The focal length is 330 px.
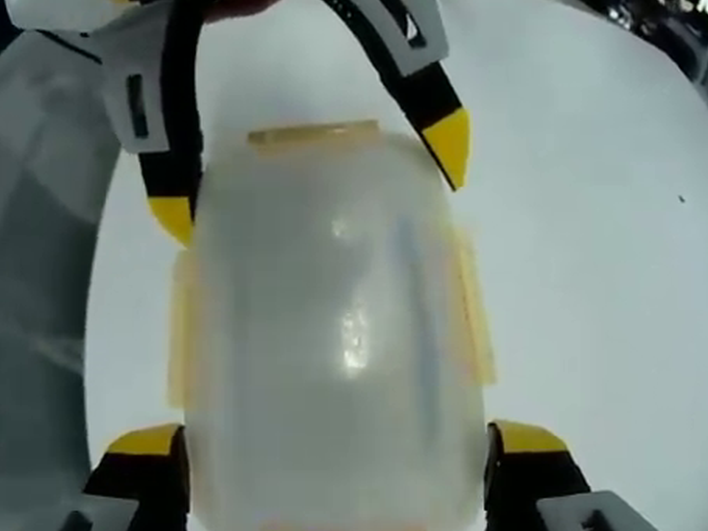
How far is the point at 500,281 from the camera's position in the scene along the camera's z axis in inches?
7.71

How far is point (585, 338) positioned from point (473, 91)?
0.232m

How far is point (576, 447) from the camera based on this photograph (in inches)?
6.07

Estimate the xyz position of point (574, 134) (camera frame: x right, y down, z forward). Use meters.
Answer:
(0.219, -0.128, 0.252)

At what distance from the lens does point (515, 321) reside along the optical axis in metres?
0.186

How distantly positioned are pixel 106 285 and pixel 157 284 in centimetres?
4.9

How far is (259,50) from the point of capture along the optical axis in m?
0.289

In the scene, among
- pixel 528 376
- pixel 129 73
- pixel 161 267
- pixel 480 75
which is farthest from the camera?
pixel 480 75

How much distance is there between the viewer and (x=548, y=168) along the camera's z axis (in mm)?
232

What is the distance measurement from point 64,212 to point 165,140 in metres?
0.223

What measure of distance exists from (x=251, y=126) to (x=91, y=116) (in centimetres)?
18.9

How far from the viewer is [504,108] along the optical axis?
0.258 metres

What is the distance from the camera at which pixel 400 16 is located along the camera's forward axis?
8.6 centimetres

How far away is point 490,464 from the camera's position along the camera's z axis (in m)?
0.081

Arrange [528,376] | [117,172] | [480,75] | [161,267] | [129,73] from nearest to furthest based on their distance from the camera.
1. [129,73]
2. [528,376]
3. [161,267]
4. [117,172]
5. [480,75]

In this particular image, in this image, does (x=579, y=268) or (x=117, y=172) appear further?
(x=117, y=172)

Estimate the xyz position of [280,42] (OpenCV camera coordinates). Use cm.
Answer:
(-7.6, -24.3, 29.3)

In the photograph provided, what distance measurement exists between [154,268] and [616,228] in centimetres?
36.3

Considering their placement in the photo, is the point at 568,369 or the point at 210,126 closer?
the point at 568,369

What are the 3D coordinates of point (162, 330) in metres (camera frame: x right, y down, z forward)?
(-0.121, 0.041, 0.181)

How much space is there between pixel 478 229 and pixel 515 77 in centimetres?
21.2

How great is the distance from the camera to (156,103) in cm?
9.5

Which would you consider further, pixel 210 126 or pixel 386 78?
pixel 210 126
